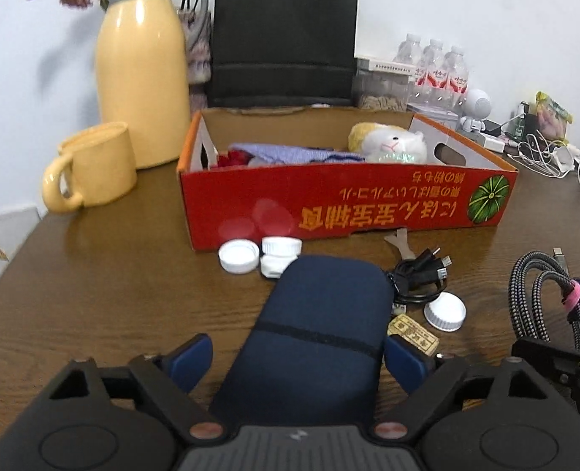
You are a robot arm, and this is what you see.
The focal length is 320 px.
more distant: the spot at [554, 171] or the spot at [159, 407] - The spot at [554, 171].
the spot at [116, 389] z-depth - 79 mm.
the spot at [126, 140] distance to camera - 325 mm.
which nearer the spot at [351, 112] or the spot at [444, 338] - The spot at [444, 338].
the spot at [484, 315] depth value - 194 mm.
